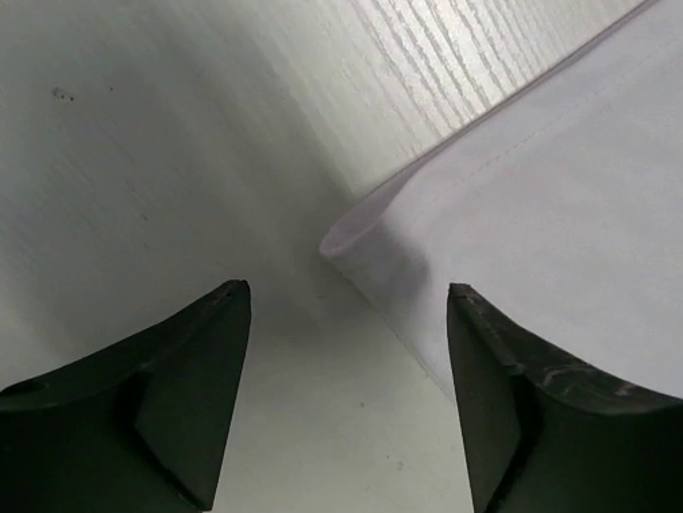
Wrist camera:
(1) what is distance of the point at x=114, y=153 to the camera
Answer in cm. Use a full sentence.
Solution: The z-distance from the camera to the point at x=114, y=153 is 14.8 centimetres.
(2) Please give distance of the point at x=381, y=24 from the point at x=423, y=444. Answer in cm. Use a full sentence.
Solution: A straight line from the point at x=381, y=24 to the point at x=423, y=444 would be 15.1 centimetres long.
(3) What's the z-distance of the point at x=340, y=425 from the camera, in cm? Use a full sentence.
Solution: The distance between the camera and the point at x=340, y=425 comes out to 19.7 centimetres.
